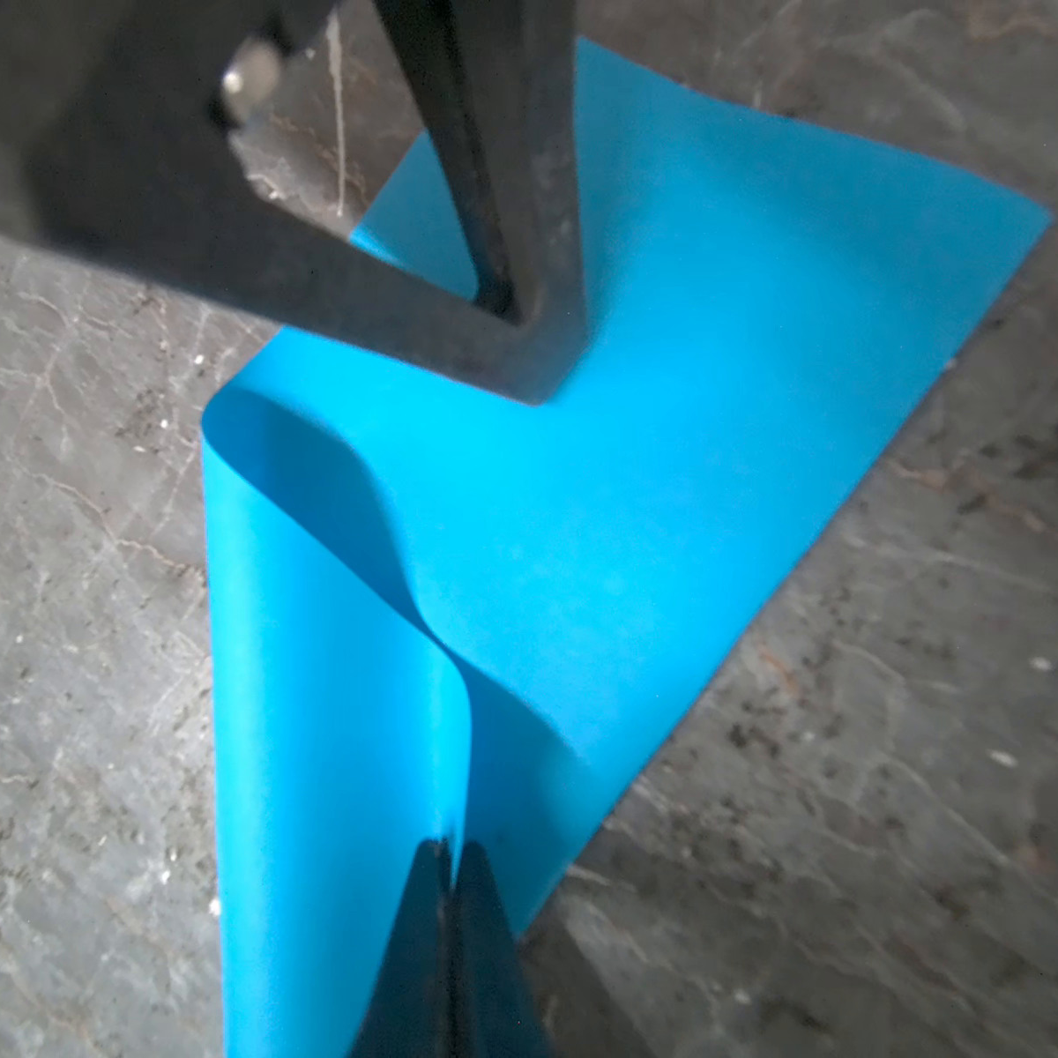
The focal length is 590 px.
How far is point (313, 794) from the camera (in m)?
0.100
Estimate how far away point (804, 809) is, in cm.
8.7
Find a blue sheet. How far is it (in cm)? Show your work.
Location: (494, 578)
Edge pixels: (262, 352), (703, 684)
Span in pixels = √((703 - 262)² + (684 - 352)²) = 552 px
Real span ≈ 9.8 cm
Depth = focal length × real span / span in pixels = 590 × 9.8 / 552 = 10.5 cm
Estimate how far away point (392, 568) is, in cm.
10.5
